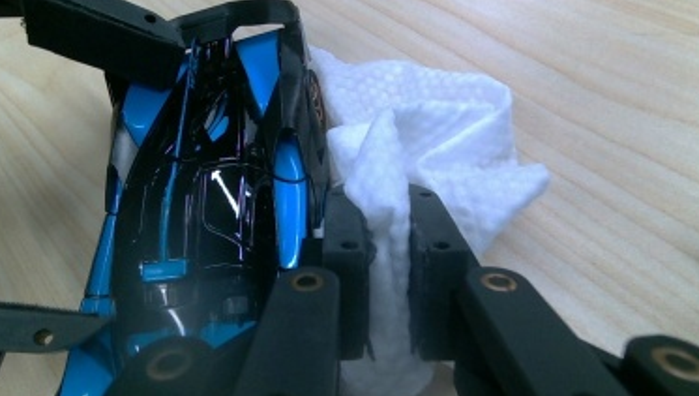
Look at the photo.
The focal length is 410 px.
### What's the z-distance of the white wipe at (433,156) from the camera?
About 97 mm

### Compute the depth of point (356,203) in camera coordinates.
About 84 mm

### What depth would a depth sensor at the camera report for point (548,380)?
About 47 mm

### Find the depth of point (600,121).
About 123 mm

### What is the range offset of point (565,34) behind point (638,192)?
About 27 mm

